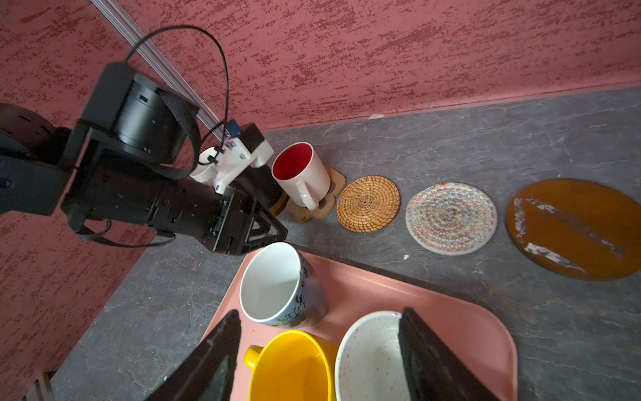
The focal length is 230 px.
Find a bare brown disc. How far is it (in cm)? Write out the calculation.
Pixel: (576, 229)
Opposite edges: (573, 178), (573, 278)
Apparent size = 278 - 178 = 100 px
Physical size ≈ 11.0 cm
Distance from the camera = focal length * physical size / apparent size = 230 * 11.0 / 100 = 25.3 cm
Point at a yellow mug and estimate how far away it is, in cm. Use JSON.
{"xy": [291, 368], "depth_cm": 24.2}
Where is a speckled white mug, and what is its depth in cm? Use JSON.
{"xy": [367, 361], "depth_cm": 23.7}
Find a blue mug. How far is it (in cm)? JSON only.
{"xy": [277, 281], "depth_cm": 28.9}
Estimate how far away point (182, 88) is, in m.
0.701
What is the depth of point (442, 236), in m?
0.293
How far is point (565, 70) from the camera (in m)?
0.335
